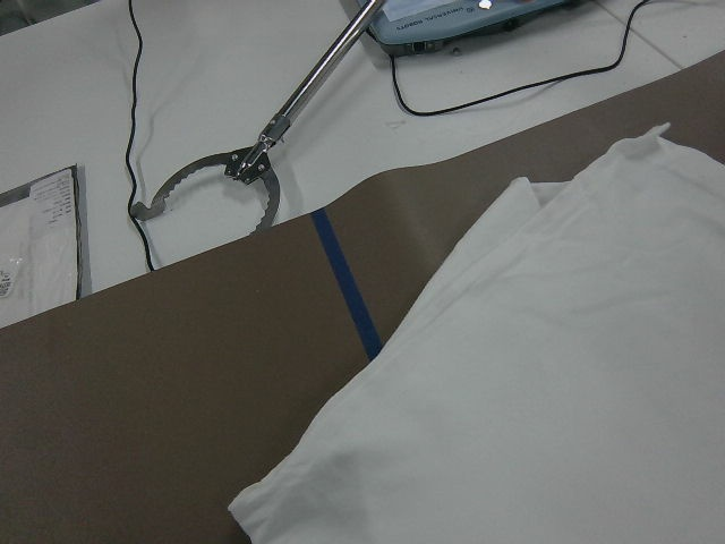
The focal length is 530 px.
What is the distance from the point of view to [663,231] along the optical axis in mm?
312

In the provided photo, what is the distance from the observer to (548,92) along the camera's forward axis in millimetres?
550

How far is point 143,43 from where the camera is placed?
0.73m

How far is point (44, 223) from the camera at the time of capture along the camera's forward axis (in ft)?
1.81

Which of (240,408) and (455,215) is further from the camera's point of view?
(455,215)

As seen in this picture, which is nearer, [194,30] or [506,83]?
[506,83]

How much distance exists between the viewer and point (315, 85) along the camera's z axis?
56.9 centimetres

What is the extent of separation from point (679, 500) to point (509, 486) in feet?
0.24

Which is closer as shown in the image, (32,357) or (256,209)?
(32,357)

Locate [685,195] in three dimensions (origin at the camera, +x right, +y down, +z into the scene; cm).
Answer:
(19.9, -4.9, 32.3)

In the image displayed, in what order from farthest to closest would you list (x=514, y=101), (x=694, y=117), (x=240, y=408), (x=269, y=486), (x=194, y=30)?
(x=194, y=30) > (x=514, y=101) > (x=694, y=117) > (x=240, y=408) > (x=269, y=486)

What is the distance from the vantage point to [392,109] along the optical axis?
57.2 cm

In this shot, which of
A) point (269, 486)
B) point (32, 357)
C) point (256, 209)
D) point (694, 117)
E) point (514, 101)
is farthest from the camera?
point (514, 101)

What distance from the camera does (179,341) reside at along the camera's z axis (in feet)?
1.06

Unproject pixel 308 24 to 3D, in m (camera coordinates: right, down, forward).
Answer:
(-0.072, -0.331, 0.694)

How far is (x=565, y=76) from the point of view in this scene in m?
0.56

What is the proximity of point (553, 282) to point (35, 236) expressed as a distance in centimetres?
51.2

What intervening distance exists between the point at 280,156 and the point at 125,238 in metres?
0.18

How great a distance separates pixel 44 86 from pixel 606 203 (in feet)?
2.38

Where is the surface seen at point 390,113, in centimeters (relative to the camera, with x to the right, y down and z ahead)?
(2.9, -17.4, 56.9)

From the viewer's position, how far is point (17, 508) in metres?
0.28

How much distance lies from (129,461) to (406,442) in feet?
0.49

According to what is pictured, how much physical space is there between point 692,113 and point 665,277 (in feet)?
0.46
